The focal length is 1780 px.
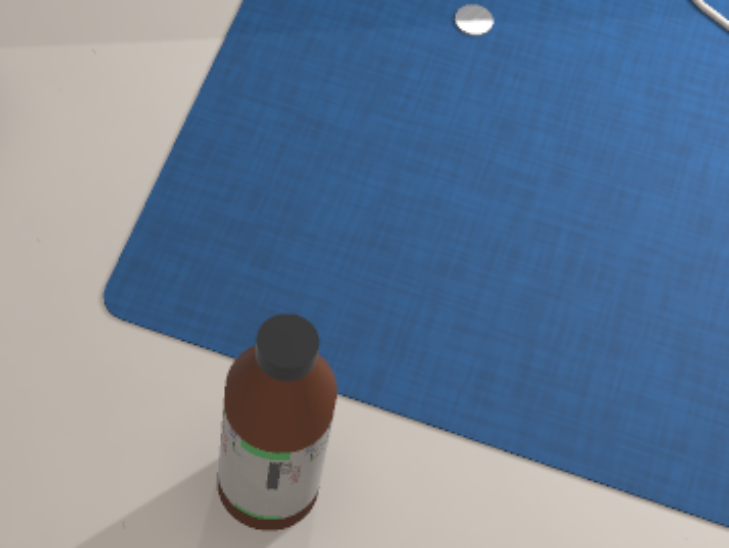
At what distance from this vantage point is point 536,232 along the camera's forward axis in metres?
1.086

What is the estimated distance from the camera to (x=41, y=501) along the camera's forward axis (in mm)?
959

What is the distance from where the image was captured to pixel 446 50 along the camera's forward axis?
1155 millimetres

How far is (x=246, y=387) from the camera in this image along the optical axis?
0.868 m

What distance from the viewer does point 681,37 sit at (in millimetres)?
1180

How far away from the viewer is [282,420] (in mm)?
867

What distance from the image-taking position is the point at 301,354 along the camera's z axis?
84.4 cm

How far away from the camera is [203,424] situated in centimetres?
99.5
